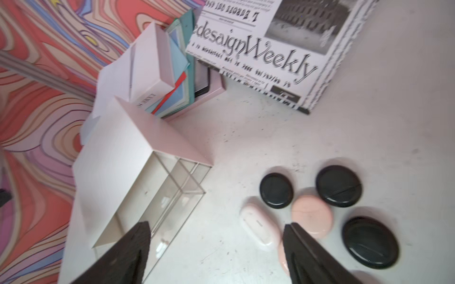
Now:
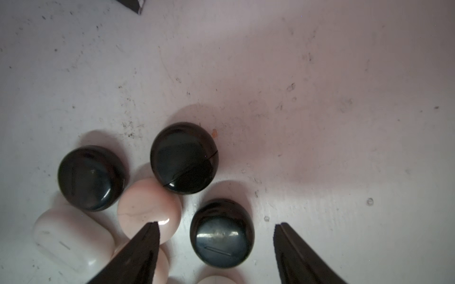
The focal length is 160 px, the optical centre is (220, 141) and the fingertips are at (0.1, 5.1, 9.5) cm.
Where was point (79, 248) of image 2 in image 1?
[267, 226]
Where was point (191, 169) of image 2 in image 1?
[344, 191]
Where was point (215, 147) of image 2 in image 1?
[360, 181]
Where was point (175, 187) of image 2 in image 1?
[332, 200]
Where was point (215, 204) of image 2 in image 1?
[361, 217]
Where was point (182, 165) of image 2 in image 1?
[338, 187]
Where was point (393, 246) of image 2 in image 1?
out of view
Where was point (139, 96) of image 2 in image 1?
[305, 151]
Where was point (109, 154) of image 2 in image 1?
[286, 178]
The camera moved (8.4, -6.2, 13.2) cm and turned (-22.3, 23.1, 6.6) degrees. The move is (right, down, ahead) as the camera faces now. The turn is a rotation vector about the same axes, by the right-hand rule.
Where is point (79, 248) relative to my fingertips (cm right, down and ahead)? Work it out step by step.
Match in image 1: (267, 226)
Lens distortion: small
With the camera's turn undone = (267, 226) rotated by (22.3, -23.1, -6.6) degrees = (204, 153)
Disparity in x = 204 − 79 = 125 px
Pixels from centre = 204 − 220 = -16 px
Depth = (focal length × move right − pixels from centre × move ahead) / disparity = (160 × 8.4 − (-16) × 13.2) / 125 = (1344 − (-211.2)) / 125 = 1555.2 / 125 = 12.4 cm
Right of the camera ≈ -10.9 cm
Down from the camera ≈ 7.8 cm
From the fingertips = (right, down, depth) − fingertips = (-10.9, 7.8, 12.4) − (0.1, 5.1, 9.5) = (-11.0, 2.7, 2.9) cm
Between the fingers? no
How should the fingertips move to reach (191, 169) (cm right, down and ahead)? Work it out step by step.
Match in image 1: (344, 191)
Lens distortion: small
With the camera's turn undone = (344, 191) rotated by (22.3, -23.1, -6.6) degrees = (260, 115)
Disparity in x = 260 − 191 = 69 px
Pixels from centre = 260 − 220 = 40 px
Depth = (focal length × move right − pixels from centre × move ahead) / disparity = (160 × 8.4 − 40 × 13.2) / 69 = (1344 − 528) / 69 = 816 / 69 = 11.8 cm
Right of the camera ≈ -2.1 cm
Down from the camera ≈ 1.9 cm
From the fingertips = (right, down, depth) − fingertips = (-2.1, 1.9, 11.8) − (0.1, 5.1, 9.5) = (-2.2, -3.2, 2.3) cm
Between the fingers? no
